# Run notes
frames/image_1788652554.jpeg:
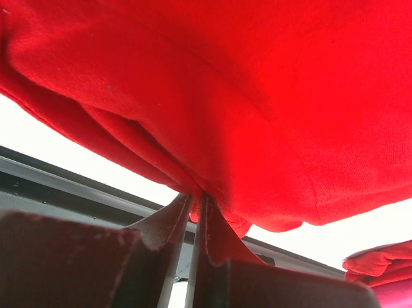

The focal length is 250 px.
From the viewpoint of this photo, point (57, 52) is 7.9 cm away.
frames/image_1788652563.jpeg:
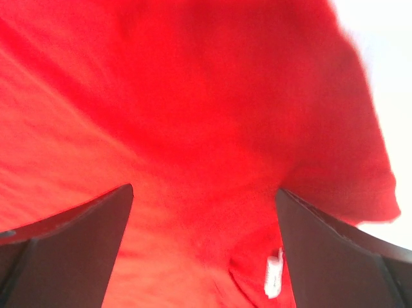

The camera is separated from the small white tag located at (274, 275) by 17.5 cm.
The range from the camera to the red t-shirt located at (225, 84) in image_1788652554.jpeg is 9.4 cm.
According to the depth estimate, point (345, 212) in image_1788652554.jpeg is 15.1 cm from the camera.
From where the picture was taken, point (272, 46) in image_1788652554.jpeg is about 8.4 cm away.
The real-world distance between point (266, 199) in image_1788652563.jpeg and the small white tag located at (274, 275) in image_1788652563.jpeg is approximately 6.0 cm.
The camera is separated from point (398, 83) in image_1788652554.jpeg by 9.9 cm.
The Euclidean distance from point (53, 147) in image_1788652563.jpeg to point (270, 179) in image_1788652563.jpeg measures 17.0 cm.
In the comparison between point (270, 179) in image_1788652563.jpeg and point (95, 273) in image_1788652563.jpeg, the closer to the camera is point (95, 273) in image_1788652563.jpeg.
